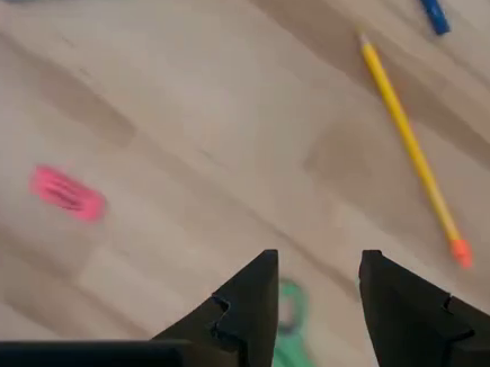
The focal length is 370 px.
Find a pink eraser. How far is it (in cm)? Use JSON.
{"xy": [64, 193], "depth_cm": 25.9}
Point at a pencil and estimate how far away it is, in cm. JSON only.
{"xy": [461, 249], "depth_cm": 26.7}
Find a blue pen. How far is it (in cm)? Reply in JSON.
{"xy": [438, 28], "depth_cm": 22.7}
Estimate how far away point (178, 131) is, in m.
0.25
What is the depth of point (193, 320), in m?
0.06
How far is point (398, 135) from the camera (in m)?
0.25
